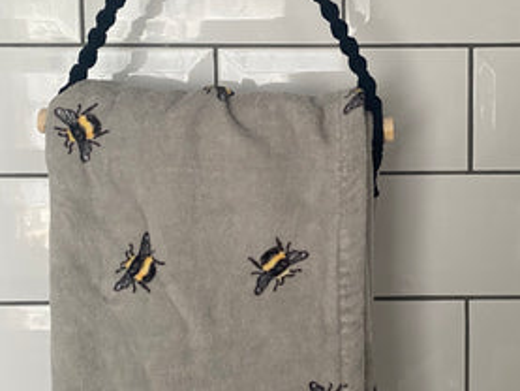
Checking: how far is the gray folded towel seen at (209, 311) from my camera right now? around 1049 millimeters
Looking at this photo, what's the depth of the point at (485, 376)? around 1190 millimeters
What's the depth of the embroidered bee seen at (137, 265) in this frame? around 1050 millimeters
Work out how far the gray folded towel seen at (209, 311) is from the embroidered bee seen at (137, 265). around 60 millimeters
